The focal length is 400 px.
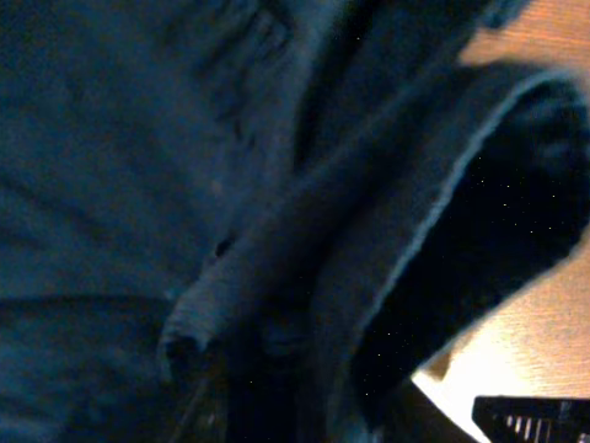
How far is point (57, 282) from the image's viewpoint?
207 millimetres

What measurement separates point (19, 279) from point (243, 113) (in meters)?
0.143

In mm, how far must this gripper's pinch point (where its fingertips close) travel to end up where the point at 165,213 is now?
138

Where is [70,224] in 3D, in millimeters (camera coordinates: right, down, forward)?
(-116, 2, 205)

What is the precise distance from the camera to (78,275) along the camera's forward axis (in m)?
0.208

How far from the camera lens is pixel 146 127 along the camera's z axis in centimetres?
20.3

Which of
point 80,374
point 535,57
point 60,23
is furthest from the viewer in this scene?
point 535,57

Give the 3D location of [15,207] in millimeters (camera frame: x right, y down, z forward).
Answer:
(-141, -7, 199)

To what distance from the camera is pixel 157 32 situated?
19.7cm

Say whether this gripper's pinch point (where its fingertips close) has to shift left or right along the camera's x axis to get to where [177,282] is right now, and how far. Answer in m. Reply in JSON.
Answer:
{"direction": "left", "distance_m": 0.061}

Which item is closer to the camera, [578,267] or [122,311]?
[122,311]

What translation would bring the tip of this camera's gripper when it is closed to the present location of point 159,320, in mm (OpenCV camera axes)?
(-70, 18, 113)

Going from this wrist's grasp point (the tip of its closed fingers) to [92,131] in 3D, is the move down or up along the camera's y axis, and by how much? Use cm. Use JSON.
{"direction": "up", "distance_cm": 7.9}

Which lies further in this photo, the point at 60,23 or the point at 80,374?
the point at 80,374

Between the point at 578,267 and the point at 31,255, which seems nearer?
the point at 31,255

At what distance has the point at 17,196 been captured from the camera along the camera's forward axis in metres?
0.199

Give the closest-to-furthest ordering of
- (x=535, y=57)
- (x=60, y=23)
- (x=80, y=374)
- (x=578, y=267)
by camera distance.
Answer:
(x=60, y=23)
(x=80, y=374)
(x=535, y=57)
(x=578, y=267)

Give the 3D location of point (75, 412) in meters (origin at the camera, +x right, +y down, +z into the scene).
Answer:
(-0.115, 0.100, 0.207)

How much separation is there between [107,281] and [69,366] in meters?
0.049

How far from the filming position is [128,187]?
206 mm

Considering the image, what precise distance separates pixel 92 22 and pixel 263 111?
0.091 m

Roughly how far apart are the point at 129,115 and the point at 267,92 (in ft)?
0.232

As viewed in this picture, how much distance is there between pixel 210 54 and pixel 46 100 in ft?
0.275

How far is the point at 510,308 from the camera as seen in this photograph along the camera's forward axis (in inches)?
10.02

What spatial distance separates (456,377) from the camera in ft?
0.817

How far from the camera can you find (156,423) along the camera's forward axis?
60 mm

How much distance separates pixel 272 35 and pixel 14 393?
0.752 feet
